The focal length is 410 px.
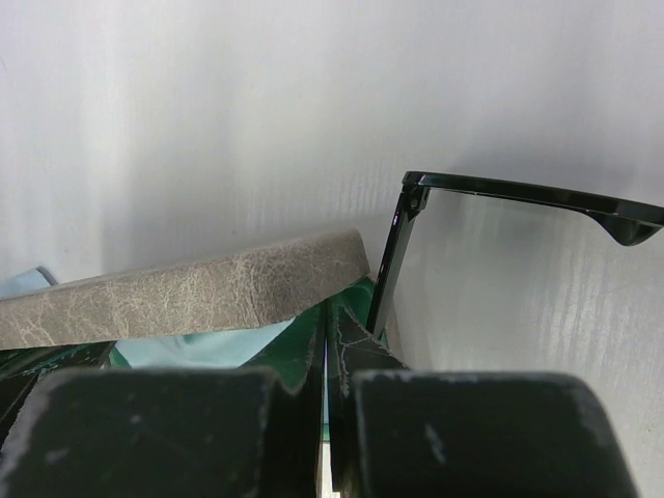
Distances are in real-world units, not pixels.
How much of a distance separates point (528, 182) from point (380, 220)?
0.054m

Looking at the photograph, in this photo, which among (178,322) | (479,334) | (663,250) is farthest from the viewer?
(479,334)

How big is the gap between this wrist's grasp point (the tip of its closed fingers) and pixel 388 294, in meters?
0.023

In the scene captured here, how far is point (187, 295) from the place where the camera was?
0.331 feet

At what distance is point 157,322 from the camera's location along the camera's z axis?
10.6cm

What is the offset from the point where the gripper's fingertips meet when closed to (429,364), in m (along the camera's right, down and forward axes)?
(0.040, 0.028, 0.011)

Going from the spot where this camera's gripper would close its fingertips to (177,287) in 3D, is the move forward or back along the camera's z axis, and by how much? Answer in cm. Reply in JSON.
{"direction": "back", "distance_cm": 4.7}

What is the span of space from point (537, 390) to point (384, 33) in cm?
14.8

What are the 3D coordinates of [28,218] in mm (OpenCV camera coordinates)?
(-193, -20, 255)

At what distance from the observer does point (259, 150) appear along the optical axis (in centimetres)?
17.8

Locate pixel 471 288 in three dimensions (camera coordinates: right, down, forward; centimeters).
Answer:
(5.2, 1.4, 14.9)

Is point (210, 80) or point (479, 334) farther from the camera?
point (210, 80)

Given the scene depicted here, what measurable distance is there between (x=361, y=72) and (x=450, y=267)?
0.268 ft

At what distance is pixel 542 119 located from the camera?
0.132 m

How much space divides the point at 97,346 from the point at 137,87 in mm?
128

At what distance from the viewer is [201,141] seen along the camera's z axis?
0.191 m

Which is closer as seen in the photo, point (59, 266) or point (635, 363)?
point (635, 363)

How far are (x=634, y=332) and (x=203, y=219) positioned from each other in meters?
0.179

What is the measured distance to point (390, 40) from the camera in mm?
149

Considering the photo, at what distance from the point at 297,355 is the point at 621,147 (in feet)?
0.388

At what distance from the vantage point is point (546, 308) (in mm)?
140

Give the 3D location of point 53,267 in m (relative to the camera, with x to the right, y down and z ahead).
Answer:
(-0.175, 0.011, 0.251)

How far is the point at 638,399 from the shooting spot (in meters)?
0.132

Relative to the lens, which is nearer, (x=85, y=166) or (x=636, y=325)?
(x=636, y=325)

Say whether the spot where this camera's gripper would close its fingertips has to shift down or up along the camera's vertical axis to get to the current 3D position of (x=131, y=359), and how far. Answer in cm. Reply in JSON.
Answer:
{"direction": "down", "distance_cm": 4.1}

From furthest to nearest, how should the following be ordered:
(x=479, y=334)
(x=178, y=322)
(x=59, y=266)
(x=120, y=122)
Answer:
(x=59, y=266), (x=120, y=122), (x=479, y=334), (x=178, y=322)

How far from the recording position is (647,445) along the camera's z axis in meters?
0.133
